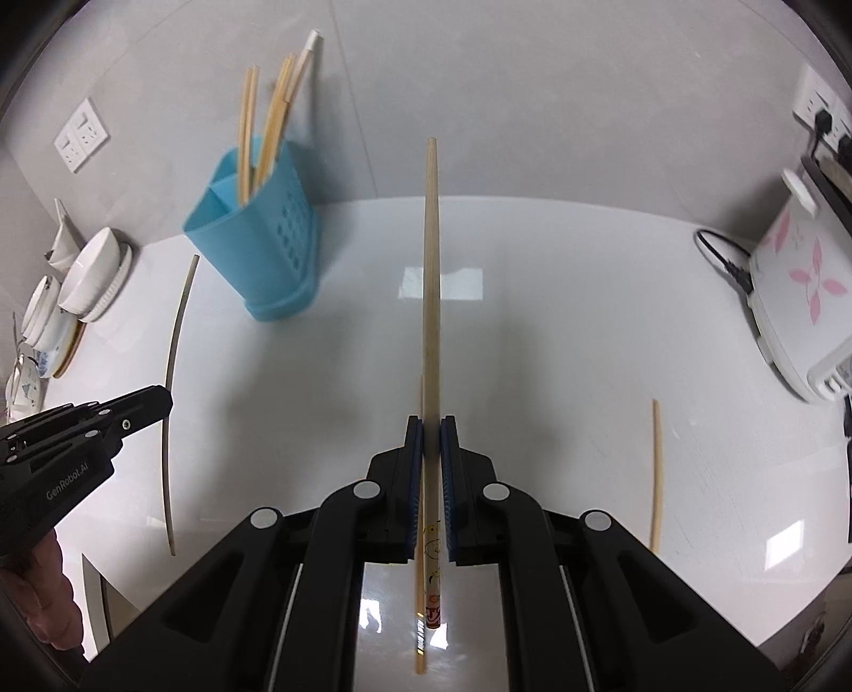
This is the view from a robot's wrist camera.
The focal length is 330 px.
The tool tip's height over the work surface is 109 mm.
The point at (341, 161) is 65 mm above the work surface.
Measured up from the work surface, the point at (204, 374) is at 0 mm.
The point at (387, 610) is 0 mm above the work surface.
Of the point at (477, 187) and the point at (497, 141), the point at (497, 141) is higher.
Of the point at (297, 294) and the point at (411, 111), the point at (297, 294) is lower.
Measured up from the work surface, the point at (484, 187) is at 17 mm.
